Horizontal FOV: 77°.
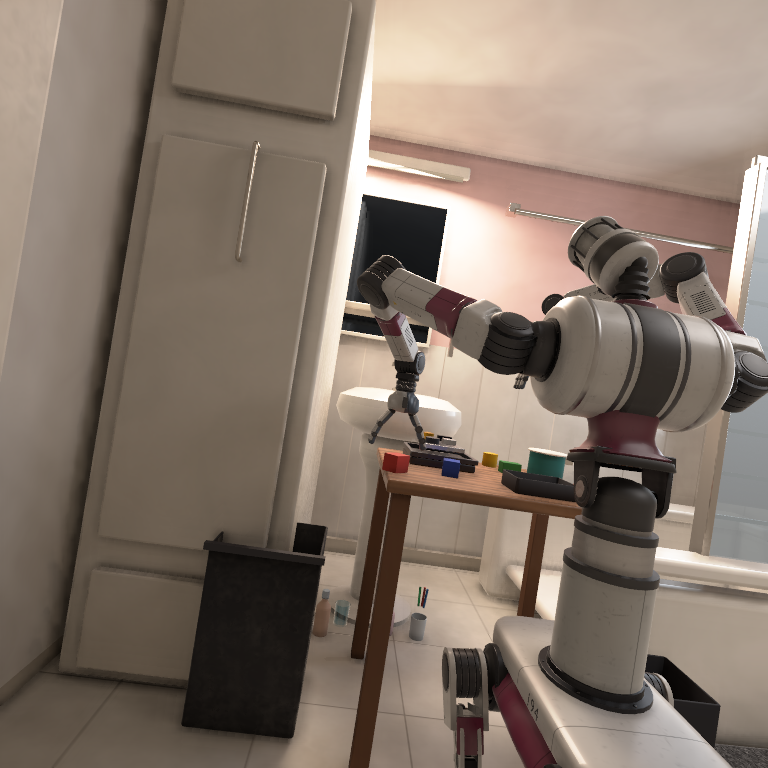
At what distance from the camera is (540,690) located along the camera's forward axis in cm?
83.2

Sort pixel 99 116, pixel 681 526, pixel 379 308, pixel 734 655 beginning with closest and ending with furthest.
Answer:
pixel 379 308
pixel 99 116
pixel 734 655
pixel 681 526

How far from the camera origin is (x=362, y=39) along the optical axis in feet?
5.048

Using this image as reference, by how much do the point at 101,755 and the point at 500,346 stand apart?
1.414 metres

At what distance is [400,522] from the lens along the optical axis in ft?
4.138

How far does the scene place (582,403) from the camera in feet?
2.869

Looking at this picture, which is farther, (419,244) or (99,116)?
(419,244)

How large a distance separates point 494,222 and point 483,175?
0.303m

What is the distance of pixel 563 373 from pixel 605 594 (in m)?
0.387

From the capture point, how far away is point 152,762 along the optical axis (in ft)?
3.984

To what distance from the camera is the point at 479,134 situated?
9.115ft

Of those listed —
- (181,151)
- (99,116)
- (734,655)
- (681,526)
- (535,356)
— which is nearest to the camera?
(535,356)

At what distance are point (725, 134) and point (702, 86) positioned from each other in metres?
0.446

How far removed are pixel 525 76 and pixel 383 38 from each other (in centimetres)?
68.1

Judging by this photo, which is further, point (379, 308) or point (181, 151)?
point (181, 151)

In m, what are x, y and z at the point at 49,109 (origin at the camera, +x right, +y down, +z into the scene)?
(-0.804, -0.660, 1.148)

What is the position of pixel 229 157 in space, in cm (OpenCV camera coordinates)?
(-47.7, -69.9, 147.4)

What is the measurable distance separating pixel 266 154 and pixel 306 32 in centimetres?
40.3

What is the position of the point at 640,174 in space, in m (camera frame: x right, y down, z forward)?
(1.578, -1.289, 2.938)

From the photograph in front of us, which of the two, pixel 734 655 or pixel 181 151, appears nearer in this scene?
pixel 181 151

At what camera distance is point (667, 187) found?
3.043m

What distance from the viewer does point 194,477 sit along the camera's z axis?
1.466m

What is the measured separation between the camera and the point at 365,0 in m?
1.539
